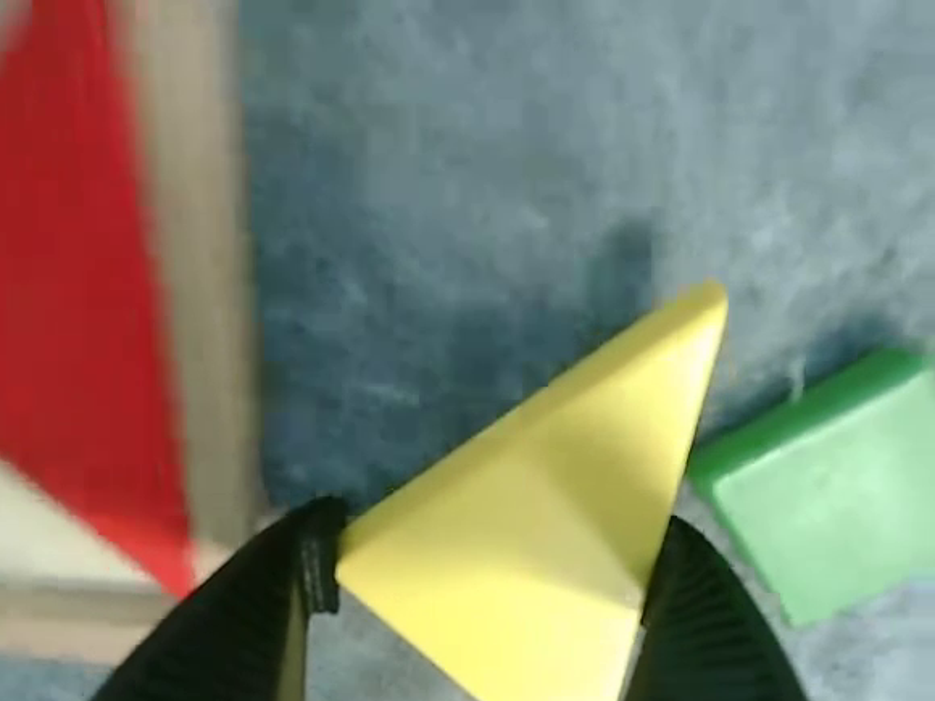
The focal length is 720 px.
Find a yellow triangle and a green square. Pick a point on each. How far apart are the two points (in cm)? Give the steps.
Yellow triangle: at (542, 532), depth ≈ 10.5 cm
Green square: at (813, 500), depth ≈ 10.6 cm
Offset across the image ≈ 4.0 cm
Depth offset = 10.6 − 10.5 = 0.1 cm
Straight-line distance = √(offset across the image² + depth offset²) = √(4.0² + 0.1²) = 4.0 cm
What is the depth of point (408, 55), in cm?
9.4
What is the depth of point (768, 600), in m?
0.130
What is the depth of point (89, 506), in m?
0.116
